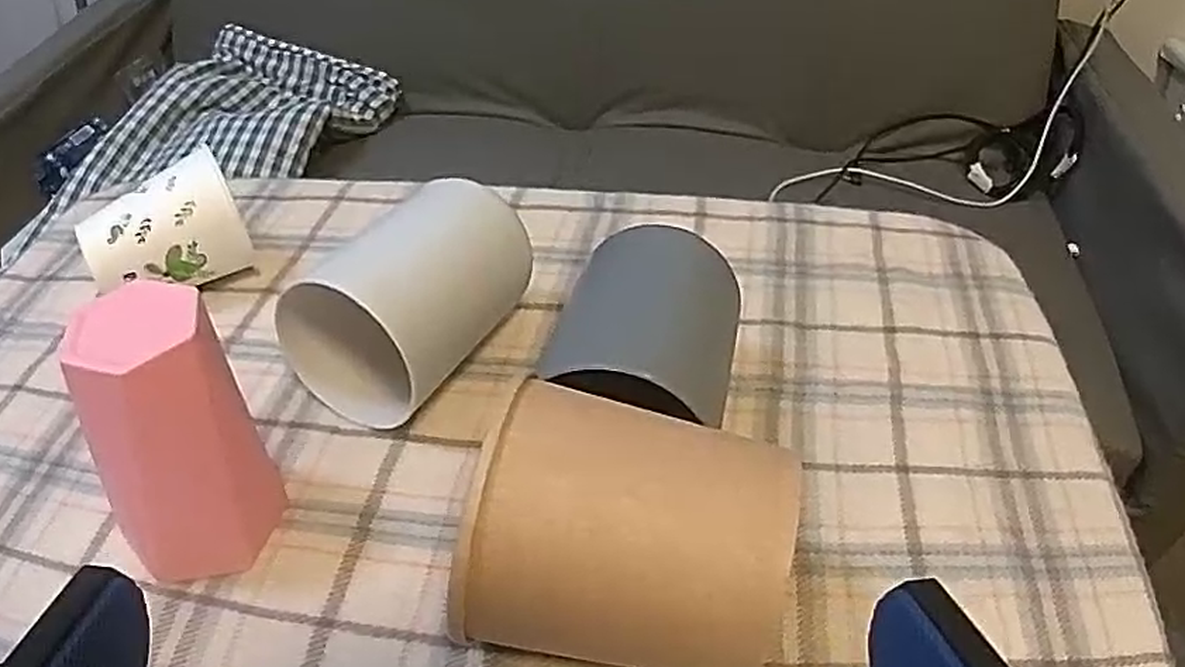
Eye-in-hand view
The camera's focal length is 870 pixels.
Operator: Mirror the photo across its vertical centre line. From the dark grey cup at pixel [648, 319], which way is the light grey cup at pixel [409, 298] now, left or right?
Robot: right
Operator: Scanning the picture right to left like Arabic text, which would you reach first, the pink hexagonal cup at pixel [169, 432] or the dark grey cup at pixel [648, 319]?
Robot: the dark grey cup
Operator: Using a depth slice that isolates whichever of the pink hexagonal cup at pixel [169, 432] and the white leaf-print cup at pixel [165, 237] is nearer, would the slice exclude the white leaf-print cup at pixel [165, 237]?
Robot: yes
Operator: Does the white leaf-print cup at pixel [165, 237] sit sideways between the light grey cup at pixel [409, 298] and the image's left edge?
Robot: yes
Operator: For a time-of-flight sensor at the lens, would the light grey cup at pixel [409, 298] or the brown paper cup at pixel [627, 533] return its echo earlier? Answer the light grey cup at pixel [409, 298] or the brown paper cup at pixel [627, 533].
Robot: the brown paper cup
